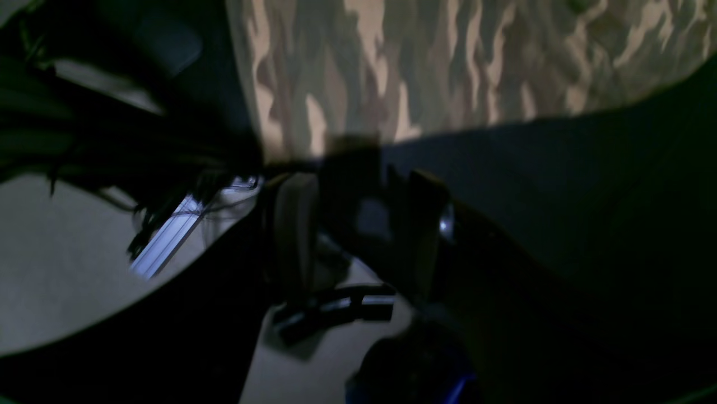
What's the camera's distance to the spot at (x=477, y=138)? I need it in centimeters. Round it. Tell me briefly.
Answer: Seen from the camera, the spot at (x=477, y=138) lies at a depth of 21 centimeters.
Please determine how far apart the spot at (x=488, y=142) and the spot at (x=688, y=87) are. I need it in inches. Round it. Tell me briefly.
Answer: From the spot at (x=488, y=142) to the spot at (x=688, y=87) it is 7 inches.
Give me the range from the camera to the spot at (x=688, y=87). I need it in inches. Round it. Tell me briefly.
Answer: In camera coordinates, the spot at (x=688, y=87) has a depth of 9 inches.
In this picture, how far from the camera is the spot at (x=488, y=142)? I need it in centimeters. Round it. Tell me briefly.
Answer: The spot at (x=488, y=142) sits 22 centimeters from the camera.
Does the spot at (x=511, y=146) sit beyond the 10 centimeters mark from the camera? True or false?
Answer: true
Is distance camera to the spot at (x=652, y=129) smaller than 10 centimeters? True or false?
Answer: false
